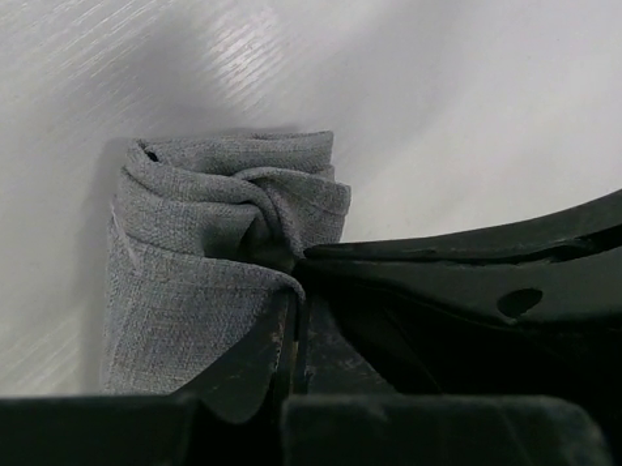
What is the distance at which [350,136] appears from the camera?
7.65 inches

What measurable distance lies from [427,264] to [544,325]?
36 mm

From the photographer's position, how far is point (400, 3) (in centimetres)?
18.8

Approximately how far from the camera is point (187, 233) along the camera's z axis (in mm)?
140

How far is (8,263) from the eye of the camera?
139 mm

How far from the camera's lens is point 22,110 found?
0.129 m

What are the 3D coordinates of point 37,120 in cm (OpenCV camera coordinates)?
(-7.0, -2.9, 13.2)

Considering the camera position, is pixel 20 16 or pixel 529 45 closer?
pixel 20 16

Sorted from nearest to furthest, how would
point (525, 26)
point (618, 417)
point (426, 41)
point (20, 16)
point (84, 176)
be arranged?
point (618, 417)
point (20, 16)
point (84, 176)
point (426, 41)
point (525, 26)

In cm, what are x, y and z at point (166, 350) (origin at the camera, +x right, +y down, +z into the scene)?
(-4.1, 3.3, 14.5)

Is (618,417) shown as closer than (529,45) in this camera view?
Yes

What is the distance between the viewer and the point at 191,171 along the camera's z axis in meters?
0.149

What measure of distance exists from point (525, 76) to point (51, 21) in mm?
208

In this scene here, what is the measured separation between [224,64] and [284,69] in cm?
2.2

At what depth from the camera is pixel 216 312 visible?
0.143 metres

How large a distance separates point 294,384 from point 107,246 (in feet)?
0.281

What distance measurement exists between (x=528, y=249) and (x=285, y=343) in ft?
0.167

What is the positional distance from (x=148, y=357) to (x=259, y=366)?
6.9 centimetres

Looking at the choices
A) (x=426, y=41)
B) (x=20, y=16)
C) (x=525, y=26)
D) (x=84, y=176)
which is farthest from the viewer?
(x=525, y=26)

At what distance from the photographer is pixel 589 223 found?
91 millimetres

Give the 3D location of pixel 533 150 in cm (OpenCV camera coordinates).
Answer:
(12.0, -4.4, 27.3)

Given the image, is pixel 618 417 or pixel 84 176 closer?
pixel 618 417

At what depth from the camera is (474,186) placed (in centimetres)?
25.2
